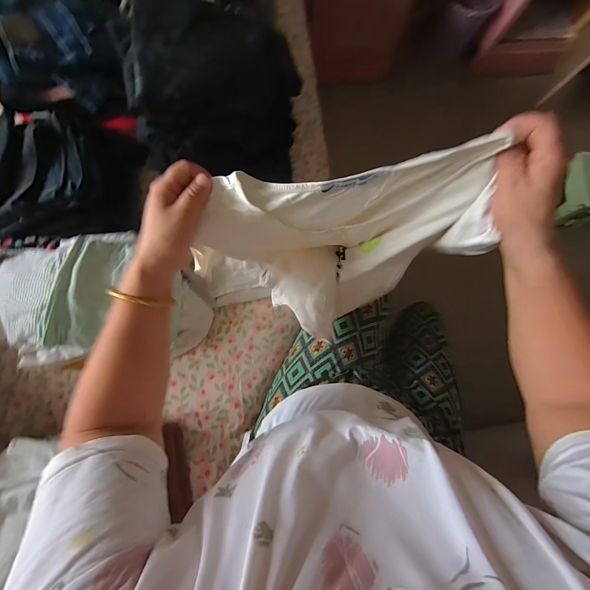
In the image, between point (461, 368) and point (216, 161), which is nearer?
point (216, 161)

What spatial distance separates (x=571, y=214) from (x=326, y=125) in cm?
99.5

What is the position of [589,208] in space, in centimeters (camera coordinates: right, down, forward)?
(105.5, -31.1, 97.9)

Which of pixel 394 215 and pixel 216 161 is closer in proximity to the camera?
pixel 394 215

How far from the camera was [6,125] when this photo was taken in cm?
48.0

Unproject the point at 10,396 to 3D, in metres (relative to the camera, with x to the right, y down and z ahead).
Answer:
(-0.535, 0.191, 0.513)

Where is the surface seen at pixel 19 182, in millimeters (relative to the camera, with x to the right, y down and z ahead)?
(-485, -197, 481)

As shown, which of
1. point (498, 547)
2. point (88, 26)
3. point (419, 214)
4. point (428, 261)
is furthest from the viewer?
point (428, 261)

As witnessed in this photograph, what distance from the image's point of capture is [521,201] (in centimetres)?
24.8

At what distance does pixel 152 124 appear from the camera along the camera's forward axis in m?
0.466

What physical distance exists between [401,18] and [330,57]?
0.801 feet

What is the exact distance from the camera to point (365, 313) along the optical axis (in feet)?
1.819

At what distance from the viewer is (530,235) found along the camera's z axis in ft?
0.829

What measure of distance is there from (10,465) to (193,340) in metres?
0.314

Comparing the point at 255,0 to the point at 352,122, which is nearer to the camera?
the point at 255,0

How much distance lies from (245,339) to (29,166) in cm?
50.0

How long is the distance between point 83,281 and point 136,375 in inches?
10.76

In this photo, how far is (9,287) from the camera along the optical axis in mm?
487

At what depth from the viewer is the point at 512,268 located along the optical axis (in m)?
0.297

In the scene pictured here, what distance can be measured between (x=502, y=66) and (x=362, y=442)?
4.803 feet

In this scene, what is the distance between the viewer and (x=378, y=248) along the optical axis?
1.256 ft

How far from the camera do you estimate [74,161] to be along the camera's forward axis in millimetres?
509

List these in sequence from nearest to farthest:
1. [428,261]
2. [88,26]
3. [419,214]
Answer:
[419,214]
[88,26]
[428,261]
